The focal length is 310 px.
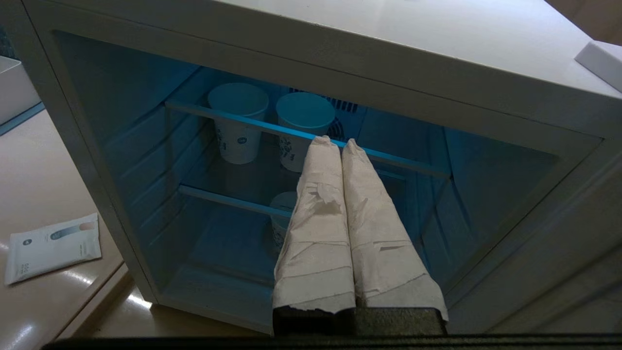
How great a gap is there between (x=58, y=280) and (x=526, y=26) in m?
0.664

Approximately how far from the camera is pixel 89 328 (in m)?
0.451

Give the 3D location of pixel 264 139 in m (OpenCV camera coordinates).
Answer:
(-0.072, -0.057, 0.474)

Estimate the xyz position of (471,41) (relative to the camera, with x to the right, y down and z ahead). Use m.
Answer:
(0.085, -0.073, 0.169)

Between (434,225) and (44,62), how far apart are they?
1.130 feet

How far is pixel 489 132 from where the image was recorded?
17.3 centimetres

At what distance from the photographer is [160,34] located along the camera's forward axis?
0.171 meters

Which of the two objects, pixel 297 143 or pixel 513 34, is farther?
pixel 297 143

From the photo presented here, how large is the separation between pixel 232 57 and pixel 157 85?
0.566 feet

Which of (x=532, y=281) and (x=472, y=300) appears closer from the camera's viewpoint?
(x=532, y=281)

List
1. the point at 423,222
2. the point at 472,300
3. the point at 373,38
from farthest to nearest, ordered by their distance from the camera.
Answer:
the point at 423,222
the point at 472,300
the point at 373,38

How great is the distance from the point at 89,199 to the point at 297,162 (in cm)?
44.5

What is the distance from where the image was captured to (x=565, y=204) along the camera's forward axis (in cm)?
17.1

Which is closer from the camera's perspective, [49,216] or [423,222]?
[423,222]

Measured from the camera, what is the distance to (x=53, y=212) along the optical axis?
1.885ft

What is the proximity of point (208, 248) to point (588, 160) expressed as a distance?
477 millimetres

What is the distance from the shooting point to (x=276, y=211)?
39.4cm

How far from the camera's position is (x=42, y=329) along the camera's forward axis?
17.52 inches

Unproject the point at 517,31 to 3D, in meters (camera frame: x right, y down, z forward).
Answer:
(0.127, -0.091, 0.195)

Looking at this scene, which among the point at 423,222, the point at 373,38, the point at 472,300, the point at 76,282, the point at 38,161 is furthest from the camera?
the point at 38,161

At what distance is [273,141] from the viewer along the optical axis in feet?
1.570

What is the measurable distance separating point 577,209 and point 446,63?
0.102 m

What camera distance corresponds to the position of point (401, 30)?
0.534 feet
